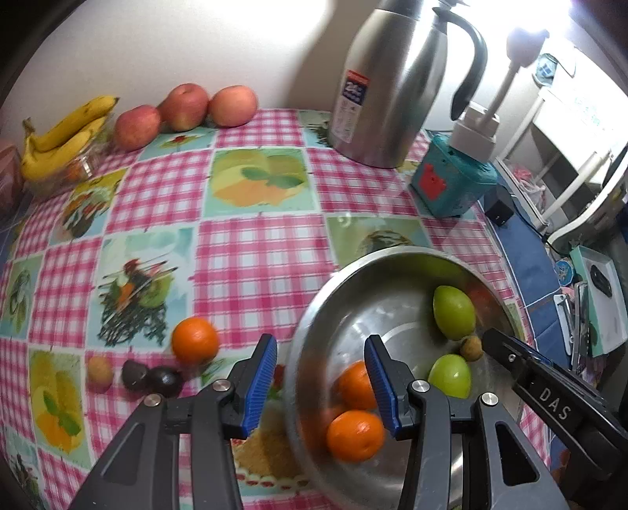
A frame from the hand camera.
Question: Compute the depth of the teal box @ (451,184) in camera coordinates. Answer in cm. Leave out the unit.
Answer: 22.8

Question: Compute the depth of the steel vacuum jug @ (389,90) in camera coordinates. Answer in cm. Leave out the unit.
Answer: 20.4

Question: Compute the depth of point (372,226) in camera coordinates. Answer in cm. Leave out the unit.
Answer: 24.7

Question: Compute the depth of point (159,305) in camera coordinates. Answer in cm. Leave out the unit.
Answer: 17.3

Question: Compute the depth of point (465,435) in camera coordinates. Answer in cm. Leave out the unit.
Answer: 6.0

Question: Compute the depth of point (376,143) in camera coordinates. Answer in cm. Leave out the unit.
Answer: 27.0

